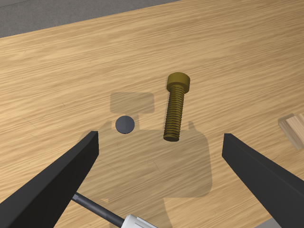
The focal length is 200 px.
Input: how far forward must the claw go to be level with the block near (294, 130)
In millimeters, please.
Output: The block near (294, 130) is 104 millimeters ahead.
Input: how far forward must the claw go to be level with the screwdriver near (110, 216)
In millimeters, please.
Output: The screwdriver near (110, 216) is 30 millimeters ahead.
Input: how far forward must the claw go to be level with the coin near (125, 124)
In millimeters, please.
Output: The coin near (125, 124) is 107 millimeters ahead.
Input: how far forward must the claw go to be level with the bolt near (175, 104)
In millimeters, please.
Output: The bolt near (175, 104) is 106 millimeters ahead.
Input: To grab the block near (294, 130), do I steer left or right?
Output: I'm going with right.
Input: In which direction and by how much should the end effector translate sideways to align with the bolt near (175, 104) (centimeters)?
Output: It's 2.4 centimeters to the right.
